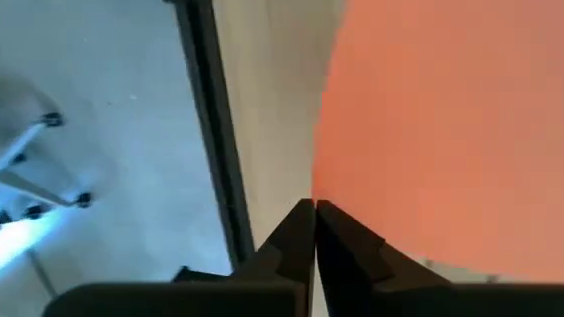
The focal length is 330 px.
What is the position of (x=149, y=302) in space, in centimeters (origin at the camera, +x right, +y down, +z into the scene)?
(-1.4, 1.5, 3.4)

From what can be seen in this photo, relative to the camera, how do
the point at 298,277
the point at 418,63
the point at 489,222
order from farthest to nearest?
the point at 489,222
the point at 418,63
the point at 298,277

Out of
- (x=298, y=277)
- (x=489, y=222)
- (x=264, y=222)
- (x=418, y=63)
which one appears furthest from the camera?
(x=264, y=222)

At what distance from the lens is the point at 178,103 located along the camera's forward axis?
0.577 ft

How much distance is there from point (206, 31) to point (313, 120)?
65 mm

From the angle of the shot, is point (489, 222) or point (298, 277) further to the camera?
point (489, 222)

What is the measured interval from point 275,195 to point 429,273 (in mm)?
128

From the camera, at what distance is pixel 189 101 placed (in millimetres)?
173

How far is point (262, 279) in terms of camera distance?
5.6 centimetres

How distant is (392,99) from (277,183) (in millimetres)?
75

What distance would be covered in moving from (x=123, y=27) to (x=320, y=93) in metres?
0.105

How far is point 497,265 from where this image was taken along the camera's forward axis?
6.34 inches

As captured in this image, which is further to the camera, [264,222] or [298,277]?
[264,222]

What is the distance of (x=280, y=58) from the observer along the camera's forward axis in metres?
0.148

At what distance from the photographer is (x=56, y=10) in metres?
0.174

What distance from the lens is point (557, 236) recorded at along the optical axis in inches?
5.84

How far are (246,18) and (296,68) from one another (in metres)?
0.031

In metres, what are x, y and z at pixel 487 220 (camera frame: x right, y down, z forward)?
(0.099, 0.030, 0.153)

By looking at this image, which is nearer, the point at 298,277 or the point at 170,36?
the point at 298,277

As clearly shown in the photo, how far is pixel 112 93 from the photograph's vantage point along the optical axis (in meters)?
0.188

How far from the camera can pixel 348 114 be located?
0.148 m

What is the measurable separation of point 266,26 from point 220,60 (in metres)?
0.028

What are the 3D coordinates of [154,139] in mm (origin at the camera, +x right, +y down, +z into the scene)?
(-75, -11, 193)
